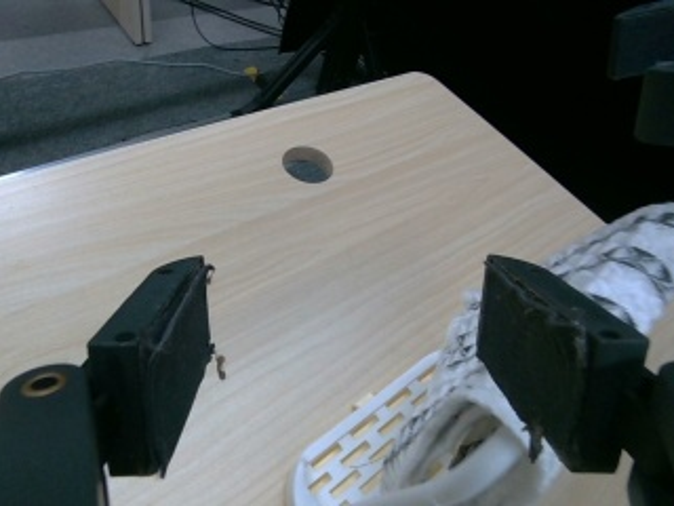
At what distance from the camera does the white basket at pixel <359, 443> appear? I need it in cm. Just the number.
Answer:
28.0
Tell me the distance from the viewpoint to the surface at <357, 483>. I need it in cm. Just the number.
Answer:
26.6
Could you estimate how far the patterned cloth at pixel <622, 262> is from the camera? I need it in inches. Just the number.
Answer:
6.1
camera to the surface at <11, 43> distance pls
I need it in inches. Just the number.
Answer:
51.4
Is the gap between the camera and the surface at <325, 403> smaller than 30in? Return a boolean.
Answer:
true
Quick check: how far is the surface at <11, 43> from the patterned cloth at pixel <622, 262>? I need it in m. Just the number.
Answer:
1.702
